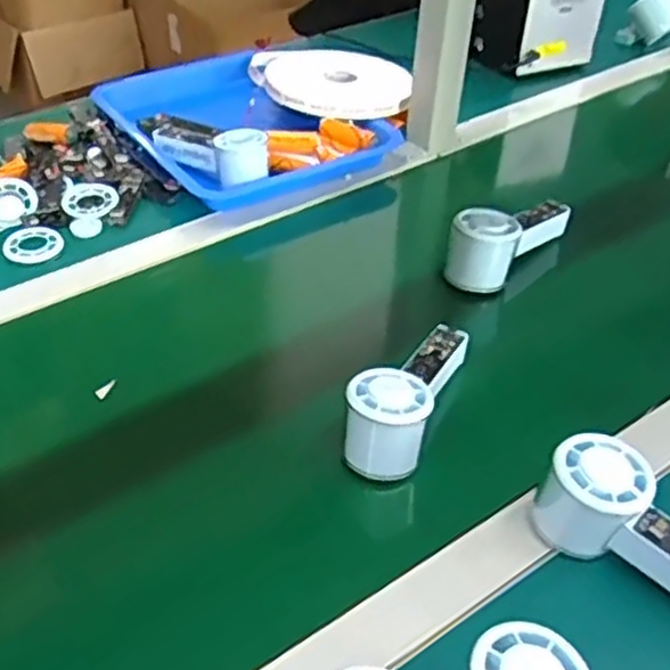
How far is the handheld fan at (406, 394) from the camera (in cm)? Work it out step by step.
Edge pixels: (439, 324), (369, 481)
Actual size: about 12.7 cm
Apparent size = sqrt((439 - 369)^2 + (481 - 324)^2) = 172 px
Focal length: about 800 px
Distance = focal length * actual size / apparent size = 800 * 12.7 / 172 = 59.1 cm
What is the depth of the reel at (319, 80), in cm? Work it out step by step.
Edge pixels: (250, 78), (412, 89)
Actual size: about 19.8 cm
Apparent size = sqrt((412 - 250)^2 + (89 - 78)^2) = 162 px
Distance = focal length * actual size / apparent size = 800 * 19.8 / 162 = 97.8 cm
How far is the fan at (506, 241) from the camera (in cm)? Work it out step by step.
Edge pixels: (448, 240), (566, 229)
Actual size: about 11.1 cm
Apparent size = sqrt((566 - 448)^2 + (240 - 229)^2) = 119 px
Distance = focal length * actual size / apparent size = 800 * 11.1 / 119 = 74.6 cm
